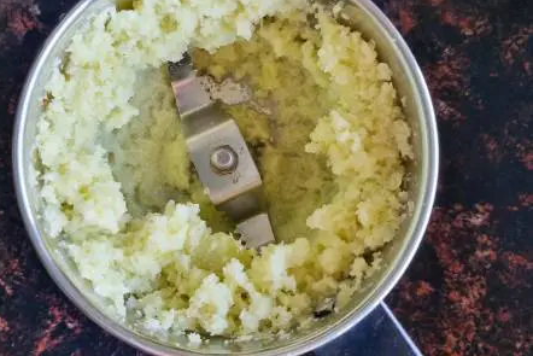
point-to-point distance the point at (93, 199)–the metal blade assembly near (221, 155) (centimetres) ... 4.3
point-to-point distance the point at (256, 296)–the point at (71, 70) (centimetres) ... 8.3
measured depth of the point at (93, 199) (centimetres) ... 37.4
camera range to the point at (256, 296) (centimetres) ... 37.4
